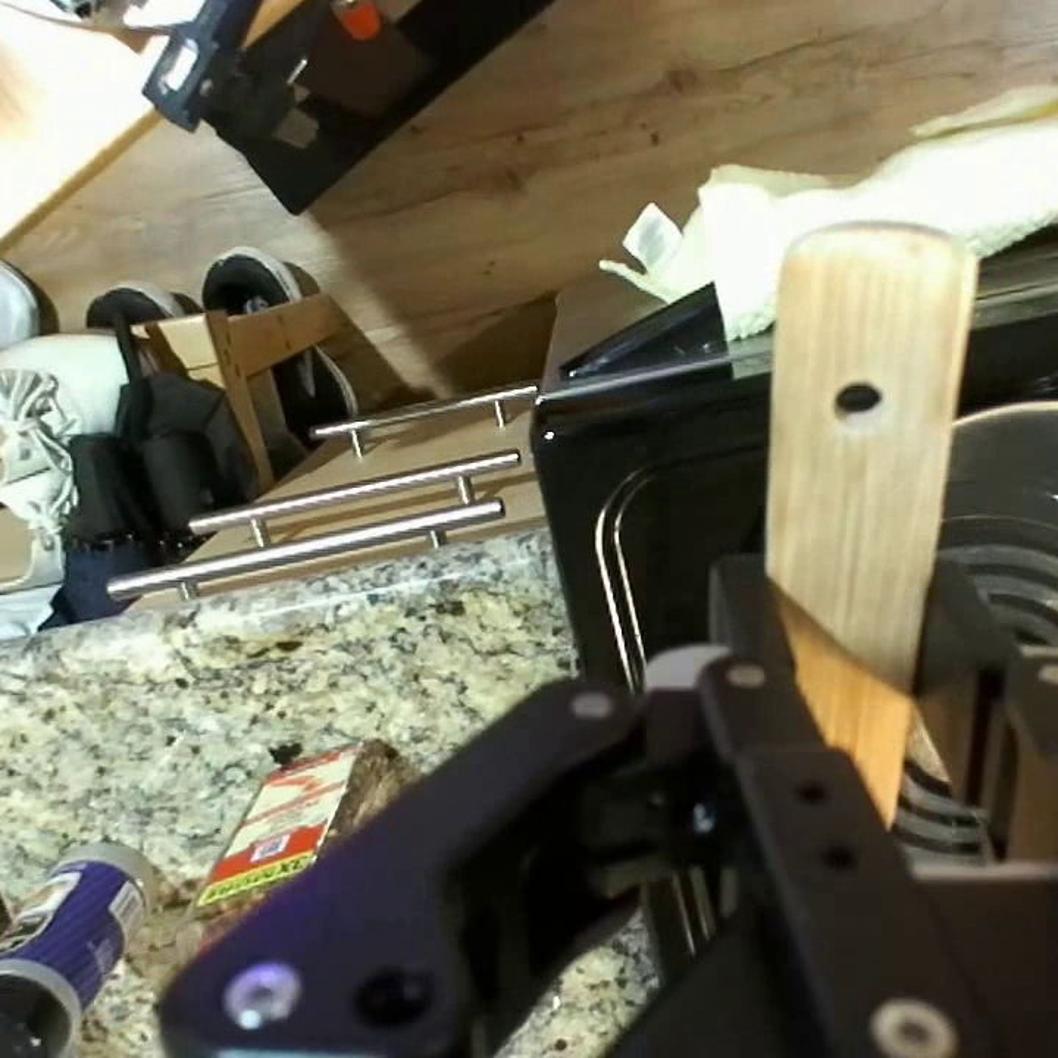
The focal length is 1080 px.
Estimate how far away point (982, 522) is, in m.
0.40
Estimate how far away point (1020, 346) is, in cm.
38.9
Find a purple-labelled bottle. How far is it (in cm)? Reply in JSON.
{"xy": [72, 926], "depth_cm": 42.9}
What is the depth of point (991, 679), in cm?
13.7
